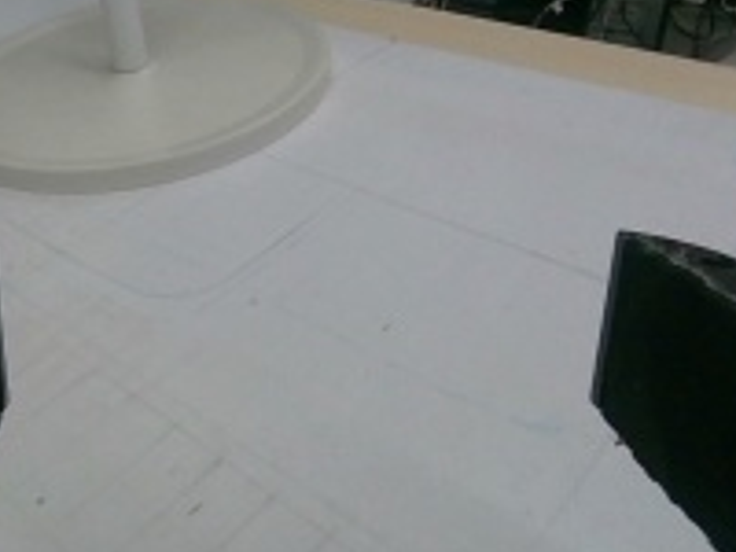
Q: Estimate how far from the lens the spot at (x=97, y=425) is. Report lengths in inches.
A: Around 9.2 in.
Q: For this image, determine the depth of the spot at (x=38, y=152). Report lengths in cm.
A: Its depth is about 34.1 cm.
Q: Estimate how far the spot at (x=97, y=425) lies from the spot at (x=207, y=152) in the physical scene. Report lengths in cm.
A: Around 14.6 cm, point to point.
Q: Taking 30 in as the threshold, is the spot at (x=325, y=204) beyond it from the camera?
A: no
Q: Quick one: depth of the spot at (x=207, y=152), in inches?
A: It's about 13.4 in away.
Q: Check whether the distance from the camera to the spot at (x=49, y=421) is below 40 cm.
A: yes
